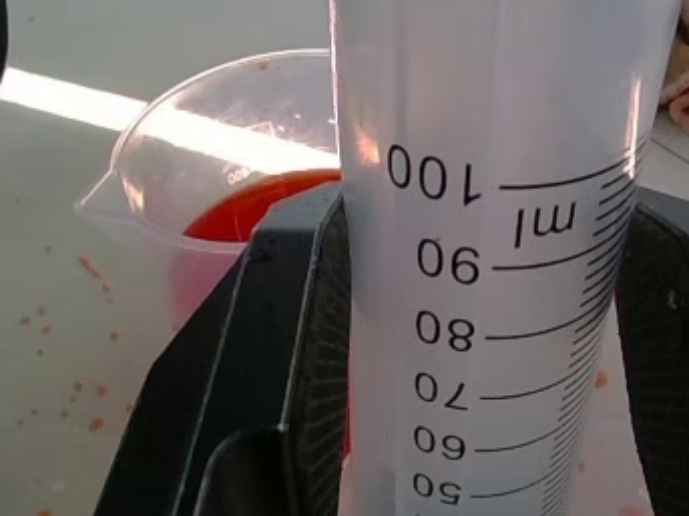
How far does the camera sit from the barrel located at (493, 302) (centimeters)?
8.2 centimeters
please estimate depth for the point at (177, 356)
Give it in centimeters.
6.8 centimeters
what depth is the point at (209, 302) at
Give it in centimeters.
7.3 centimeters
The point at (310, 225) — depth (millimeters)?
82 millimeters
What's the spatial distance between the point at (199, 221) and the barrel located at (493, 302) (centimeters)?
18.8 centimeters
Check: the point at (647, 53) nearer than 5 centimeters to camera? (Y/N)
N
